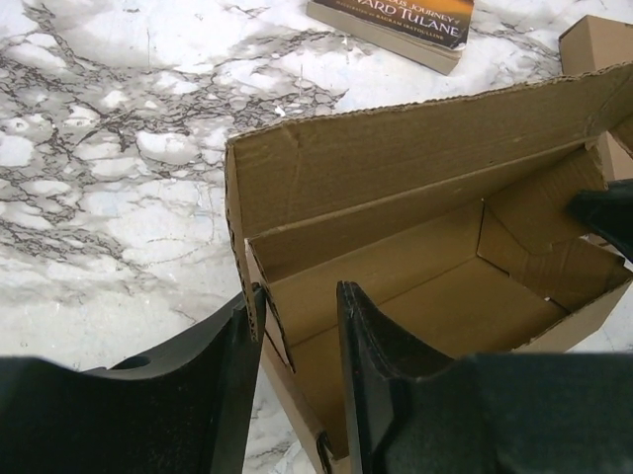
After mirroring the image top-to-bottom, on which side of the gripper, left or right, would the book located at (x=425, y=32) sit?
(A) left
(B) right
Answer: (B)
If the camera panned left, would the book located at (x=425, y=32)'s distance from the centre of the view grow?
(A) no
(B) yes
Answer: (B)
